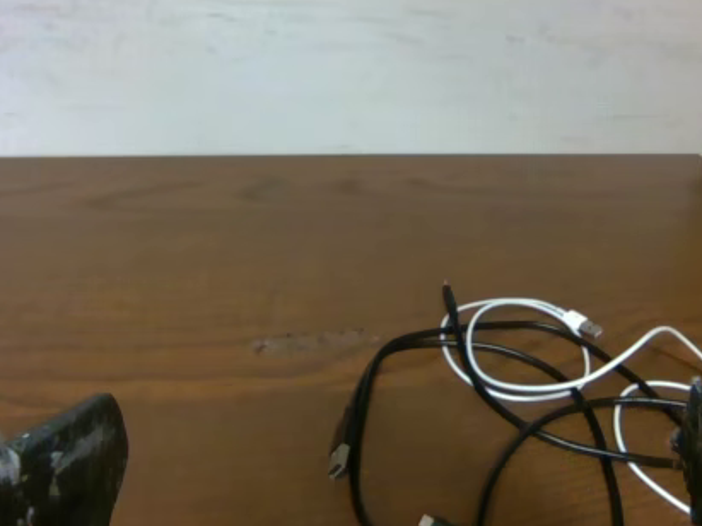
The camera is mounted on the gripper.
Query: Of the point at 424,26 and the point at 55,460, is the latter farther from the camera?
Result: no
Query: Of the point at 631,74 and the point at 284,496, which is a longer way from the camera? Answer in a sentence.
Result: Seen from the camera, of the point at 631,74 and the point at 284,496 the further one is the point at 631,74.
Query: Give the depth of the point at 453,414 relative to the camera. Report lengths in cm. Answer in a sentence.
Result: Relative to the camera, the point at 453,414 sits at a depth of 31.7 cm.
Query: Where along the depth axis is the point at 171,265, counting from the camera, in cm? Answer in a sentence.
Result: The point at 171,265 has a depth from the camera of 43.6 cm.
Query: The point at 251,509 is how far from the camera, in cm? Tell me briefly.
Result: The scene depth at the point at 251,509 is 26.6 cm.
